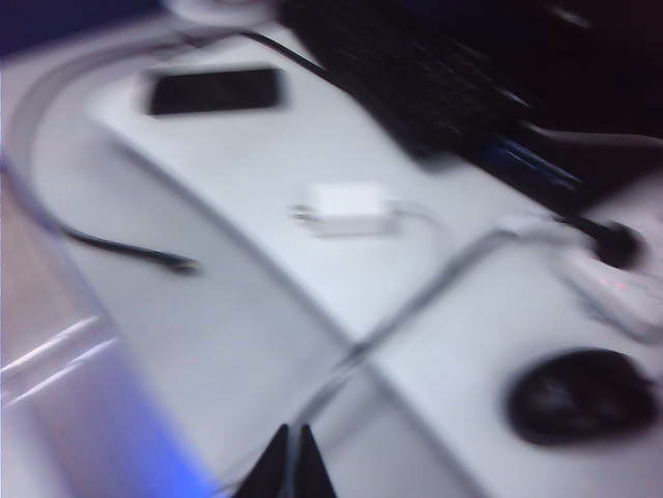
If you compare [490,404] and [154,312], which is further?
[154,312]

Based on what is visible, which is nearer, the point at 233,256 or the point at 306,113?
the point at 233,256

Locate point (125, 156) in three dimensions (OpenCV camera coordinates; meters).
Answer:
(-0.249, -0.107, 0.558)

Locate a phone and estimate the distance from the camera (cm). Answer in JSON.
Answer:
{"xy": [211, 91], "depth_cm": 57.2}

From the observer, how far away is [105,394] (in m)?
0.39

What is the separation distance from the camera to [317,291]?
0.40 meters

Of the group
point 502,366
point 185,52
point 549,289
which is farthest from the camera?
point 185,52

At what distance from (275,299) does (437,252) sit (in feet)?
0.52

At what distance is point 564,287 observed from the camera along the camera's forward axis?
0.40 m

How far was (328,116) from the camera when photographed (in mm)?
563

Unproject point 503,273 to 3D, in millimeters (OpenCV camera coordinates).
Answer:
(147, 23, 416)

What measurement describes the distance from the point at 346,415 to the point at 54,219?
35.9 centimetres

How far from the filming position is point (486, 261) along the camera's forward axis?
0.42 m

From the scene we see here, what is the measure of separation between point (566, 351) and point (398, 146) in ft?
0.90

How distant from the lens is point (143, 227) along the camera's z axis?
1.618 feet

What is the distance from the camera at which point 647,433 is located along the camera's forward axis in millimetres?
324

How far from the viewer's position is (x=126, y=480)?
0.34 meters

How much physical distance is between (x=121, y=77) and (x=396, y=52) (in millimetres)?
367
